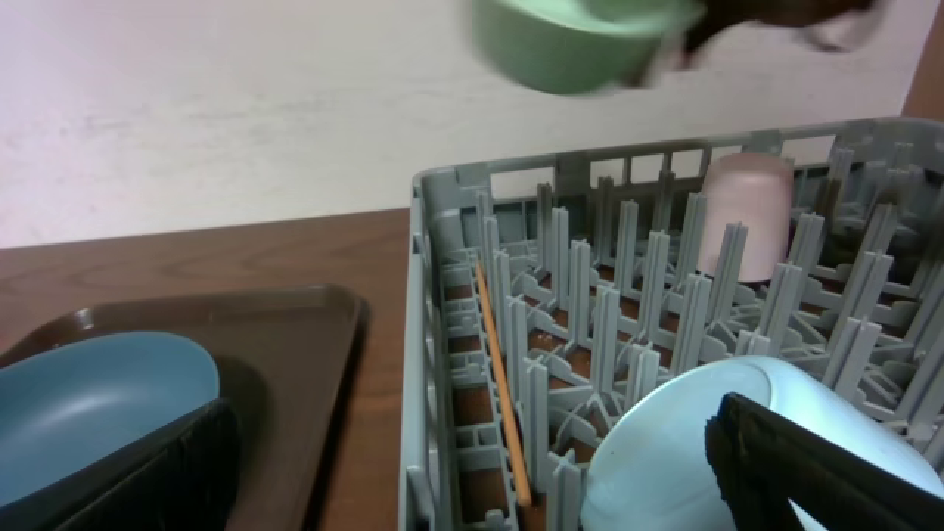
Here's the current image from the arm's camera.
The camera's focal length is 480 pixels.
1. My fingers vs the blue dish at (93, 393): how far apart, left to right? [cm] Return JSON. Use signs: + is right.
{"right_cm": -27.0}
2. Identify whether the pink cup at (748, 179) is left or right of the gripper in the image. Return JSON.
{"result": "right"}
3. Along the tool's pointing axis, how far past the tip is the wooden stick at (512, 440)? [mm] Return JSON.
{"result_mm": 138}
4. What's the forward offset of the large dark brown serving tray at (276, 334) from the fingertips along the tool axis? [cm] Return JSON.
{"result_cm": 28.7}
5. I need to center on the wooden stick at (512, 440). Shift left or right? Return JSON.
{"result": "right"}
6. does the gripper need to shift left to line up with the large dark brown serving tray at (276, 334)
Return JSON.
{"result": true}
